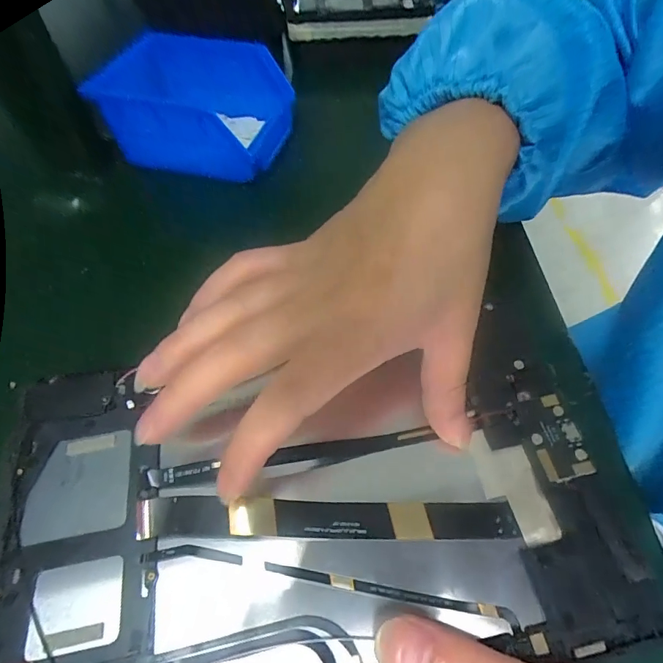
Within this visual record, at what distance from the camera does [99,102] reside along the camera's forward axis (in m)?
0.33

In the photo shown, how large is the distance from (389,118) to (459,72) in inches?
1.49

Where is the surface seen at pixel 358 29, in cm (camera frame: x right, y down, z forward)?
(2.9, -31.9, 44.8)

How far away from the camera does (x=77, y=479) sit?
182 mm

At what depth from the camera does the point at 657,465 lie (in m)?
0.23

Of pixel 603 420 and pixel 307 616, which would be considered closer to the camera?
pixel 307 616

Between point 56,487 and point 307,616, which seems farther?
point 56,487

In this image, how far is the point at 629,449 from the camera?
238 mm

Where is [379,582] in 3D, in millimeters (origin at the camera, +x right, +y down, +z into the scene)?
(18, 95, 161)

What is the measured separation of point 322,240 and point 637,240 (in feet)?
4.28

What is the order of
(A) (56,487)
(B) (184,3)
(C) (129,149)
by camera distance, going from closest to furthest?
(A) (56,487) → (C) (129,149) → (B) (184,3)

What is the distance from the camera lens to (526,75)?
18.1 centimetres

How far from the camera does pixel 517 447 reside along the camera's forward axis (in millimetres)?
186

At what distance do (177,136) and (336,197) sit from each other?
1.018 feet

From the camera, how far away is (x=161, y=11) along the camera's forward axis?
0.53 m

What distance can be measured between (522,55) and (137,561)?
0.26 metres

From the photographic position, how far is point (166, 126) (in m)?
0.33

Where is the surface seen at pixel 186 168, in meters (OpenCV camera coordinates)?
(-0.126, -0.142, 0.369)

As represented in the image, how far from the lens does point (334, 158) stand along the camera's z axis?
59.8 centimetres

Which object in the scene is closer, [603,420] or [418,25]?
[603,420]

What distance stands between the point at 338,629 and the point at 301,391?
0.287 ft

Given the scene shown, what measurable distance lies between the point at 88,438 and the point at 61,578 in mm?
55

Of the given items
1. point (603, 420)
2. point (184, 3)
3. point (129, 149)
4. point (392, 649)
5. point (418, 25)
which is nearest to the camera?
point (392, 649)
